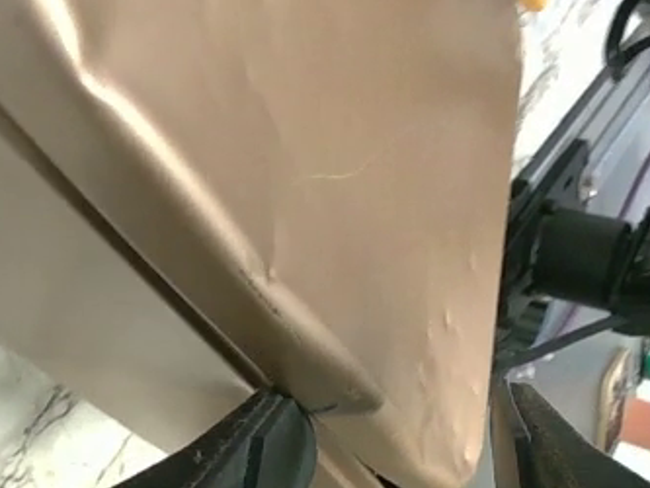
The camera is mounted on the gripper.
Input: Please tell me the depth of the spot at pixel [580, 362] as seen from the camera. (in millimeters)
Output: The camera is 718 millimeters from the spot at pixel [580, 362].
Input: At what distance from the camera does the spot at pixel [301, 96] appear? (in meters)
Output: It's about 0.136 meters away.
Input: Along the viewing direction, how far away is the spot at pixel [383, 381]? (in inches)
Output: It's roughly 5.9 inches from the lens.
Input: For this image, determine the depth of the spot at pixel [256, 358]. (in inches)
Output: About 5.4 inches from the camera.
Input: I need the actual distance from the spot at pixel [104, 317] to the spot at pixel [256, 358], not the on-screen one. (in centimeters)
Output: About 2.8 centimeters apart.
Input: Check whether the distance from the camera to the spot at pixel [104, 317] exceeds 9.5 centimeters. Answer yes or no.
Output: yes
